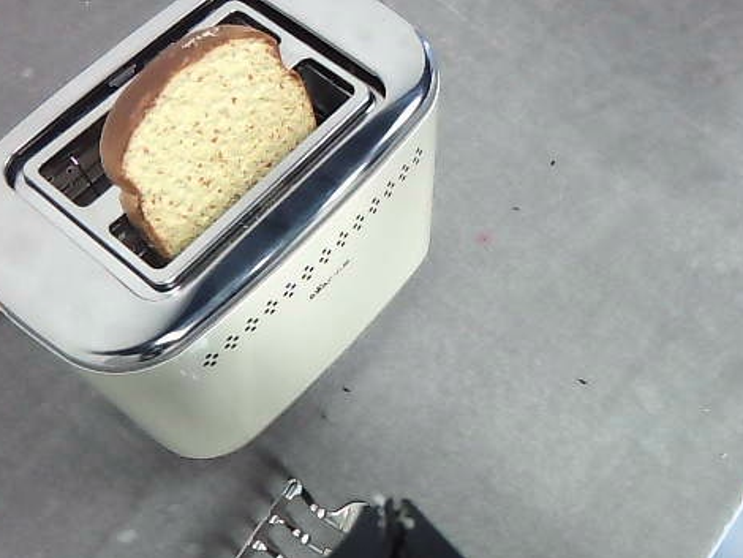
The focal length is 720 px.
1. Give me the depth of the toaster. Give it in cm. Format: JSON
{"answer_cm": 34.5}
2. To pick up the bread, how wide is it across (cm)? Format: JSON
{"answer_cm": 7.3}
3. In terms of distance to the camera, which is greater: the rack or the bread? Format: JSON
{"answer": "rack"}
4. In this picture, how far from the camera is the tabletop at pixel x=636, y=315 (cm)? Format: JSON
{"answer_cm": 52.6}
